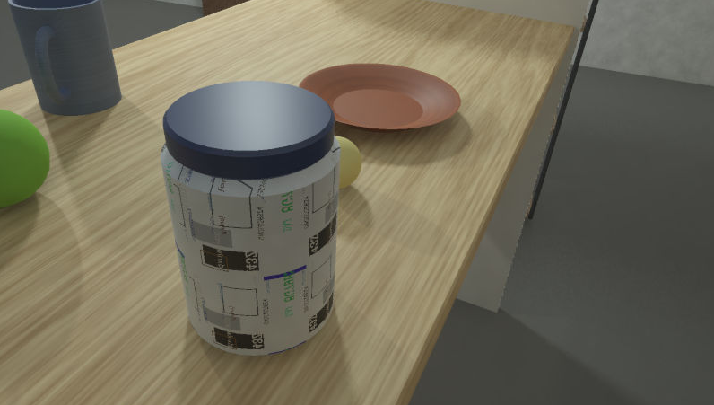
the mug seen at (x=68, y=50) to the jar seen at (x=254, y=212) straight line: 14.4 inches
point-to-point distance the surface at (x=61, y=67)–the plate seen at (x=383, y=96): 12.7 inches
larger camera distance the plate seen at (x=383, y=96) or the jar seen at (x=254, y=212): The plate
